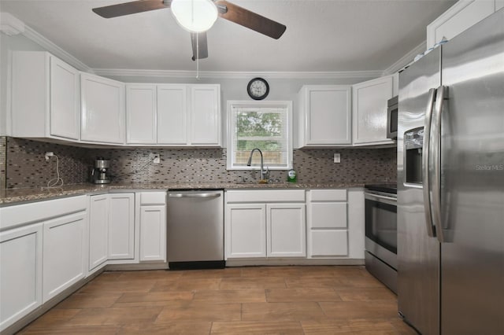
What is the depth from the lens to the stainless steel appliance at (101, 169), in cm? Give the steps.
Edges: (100, 158), (100, 184)
Physical size across the line of sight ≈ 33.3 cm
Apparent size = 184 - 158 = 26 px
Focal length ≈ 250 px
Distance from the camera = focal length × physical size / apparent size = 250 × 33.3 / 26 = 320.2 cm
